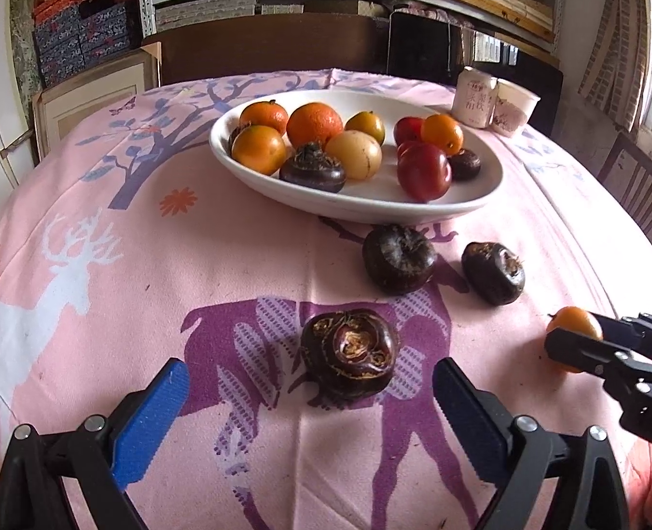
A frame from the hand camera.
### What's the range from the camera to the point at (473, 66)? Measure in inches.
75.4 in

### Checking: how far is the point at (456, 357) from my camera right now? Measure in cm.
13.8 cm

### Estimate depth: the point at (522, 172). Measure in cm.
29.6 cm

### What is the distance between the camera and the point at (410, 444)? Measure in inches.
4.2 in

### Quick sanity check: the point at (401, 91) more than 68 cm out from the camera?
no

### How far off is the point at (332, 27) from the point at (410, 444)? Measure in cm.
123.1 cm

